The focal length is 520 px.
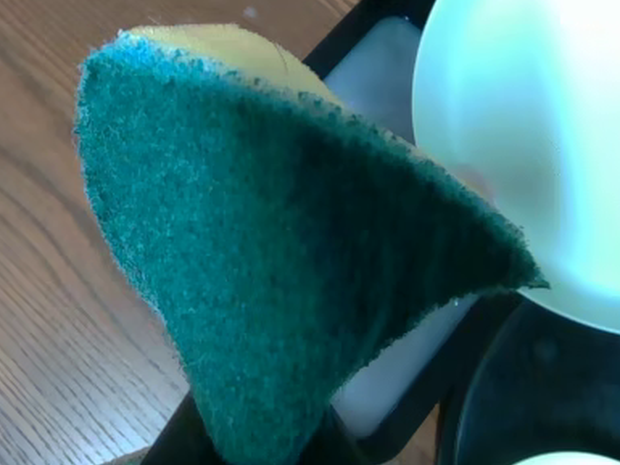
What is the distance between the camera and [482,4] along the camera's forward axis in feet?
0.830

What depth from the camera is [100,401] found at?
314mm

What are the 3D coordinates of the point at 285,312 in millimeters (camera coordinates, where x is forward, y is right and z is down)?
(64, -3, 10)

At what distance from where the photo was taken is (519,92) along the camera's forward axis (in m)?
0.264

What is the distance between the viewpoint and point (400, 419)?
1.024 ft

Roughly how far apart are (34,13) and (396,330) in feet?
1.355

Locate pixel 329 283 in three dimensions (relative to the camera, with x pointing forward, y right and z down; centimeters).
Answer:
(6.4, 0.2, 0.6)

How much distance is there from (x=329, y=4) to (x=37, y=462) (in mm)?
368

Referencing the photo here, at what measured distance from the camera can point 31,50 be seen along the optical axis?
0.362 m

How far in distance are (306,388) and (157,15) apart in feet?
1.238

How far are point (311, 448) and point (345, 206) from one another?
3.1 centimetres

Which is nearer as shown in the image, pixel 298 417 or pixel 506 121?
pixel 298 417

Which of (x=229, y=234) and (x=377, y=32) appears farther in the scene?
(x=377, y=32)

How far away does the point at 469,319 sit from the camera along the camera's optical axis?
1.107 ft

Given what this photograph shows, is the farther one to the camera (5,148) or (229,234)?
(5,148)

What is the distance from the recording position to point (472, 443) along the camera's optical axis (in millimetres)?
322

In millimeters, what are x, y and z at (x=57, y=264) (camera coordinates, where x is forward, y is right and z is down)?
(330, -167, 21)

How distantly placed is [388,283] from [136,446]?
29.7 cm

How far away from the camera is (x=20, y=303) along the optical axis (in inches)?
12.70

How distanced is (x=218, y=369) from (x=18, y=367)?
308mm

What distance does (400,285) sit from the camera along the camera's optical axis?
66 millimetres

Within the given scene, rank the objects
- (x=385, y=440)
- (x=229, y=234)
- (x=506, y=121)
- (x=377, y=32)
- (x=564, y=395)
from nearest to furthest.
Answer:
(x=229, y=234)
(x=506, y=121)
(x=385, y=440)
(x=564, y=395)
(x=377, y=32)

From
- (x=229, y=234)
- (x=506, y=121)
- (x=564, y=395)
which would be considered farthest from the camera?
(x=564, y=395)
